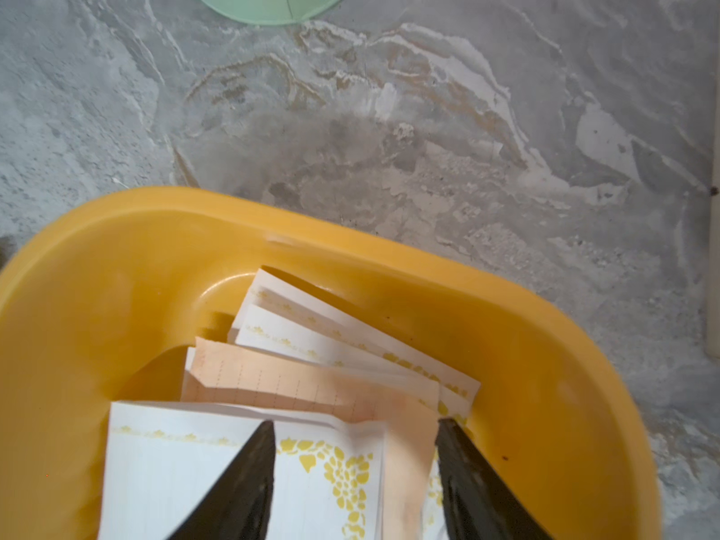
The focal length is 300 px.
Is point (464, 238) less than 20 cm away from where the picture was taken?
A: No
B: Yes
B
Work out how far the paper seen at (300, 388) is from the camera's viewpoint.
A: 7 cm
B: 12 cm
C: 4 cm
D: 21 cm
B
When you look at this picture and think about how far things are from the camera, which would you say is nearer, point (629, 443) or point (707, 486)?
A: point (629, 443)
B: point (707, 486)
A
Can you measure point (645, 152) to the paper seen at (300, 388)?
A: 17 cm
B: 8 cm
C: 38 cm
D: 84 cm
A
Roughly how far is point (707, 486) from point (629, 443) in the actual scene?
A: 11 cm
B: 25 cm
A
